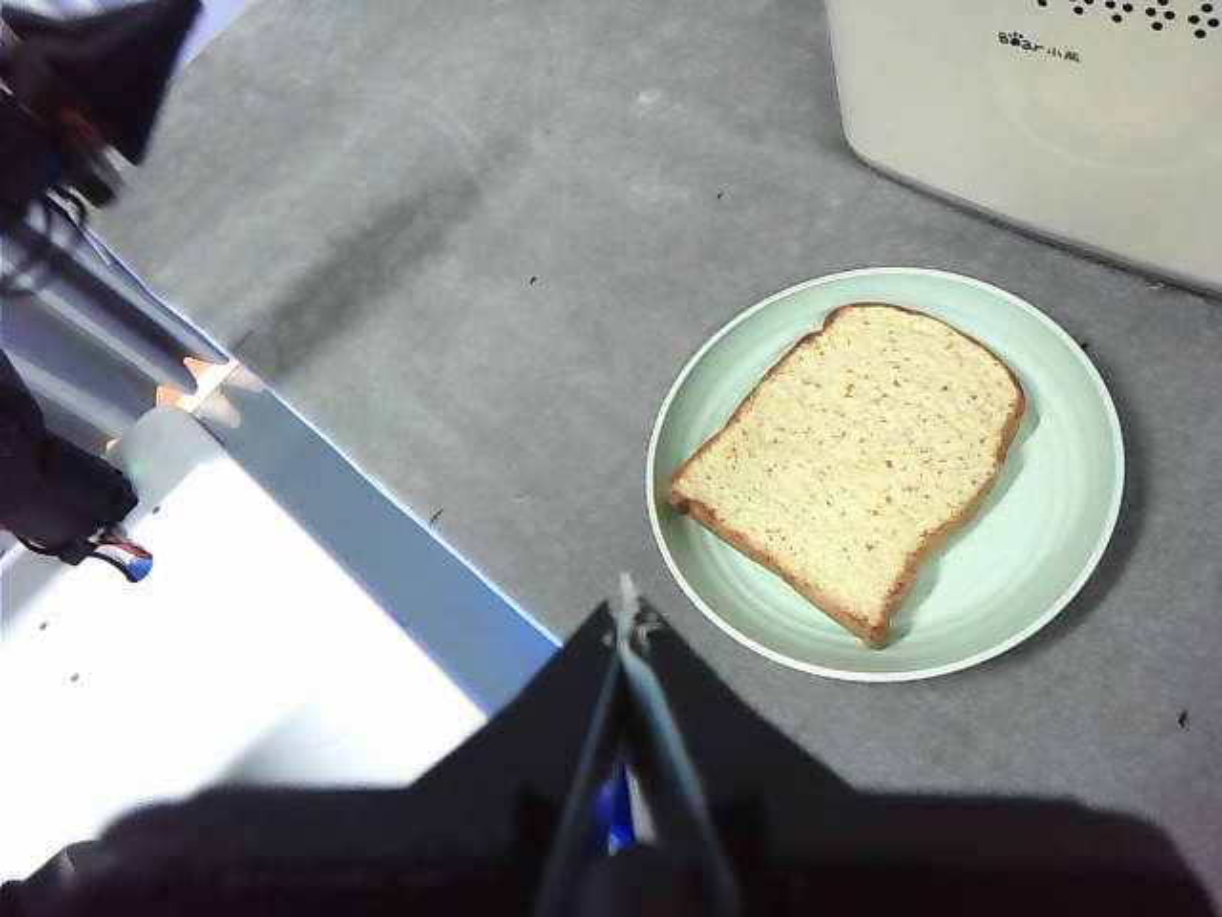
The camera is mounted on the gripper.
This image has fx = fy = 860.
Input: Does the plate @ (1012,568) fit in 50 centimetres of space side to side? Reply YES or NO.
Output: YES
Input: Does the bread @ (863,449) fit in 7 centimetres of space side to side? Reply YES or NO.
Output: NO
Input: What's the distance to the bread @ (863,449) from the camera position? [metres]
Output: It's 0.380 metres away.
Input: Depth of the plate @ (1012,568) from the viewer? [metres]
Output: Close to 0.356 metres.
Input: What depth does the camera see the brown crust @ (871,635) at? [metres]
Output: Roughly 0.347 metres.
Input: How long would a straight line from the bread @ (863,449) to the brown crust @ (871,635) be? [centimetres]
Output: Close to 8.2 centimetres.
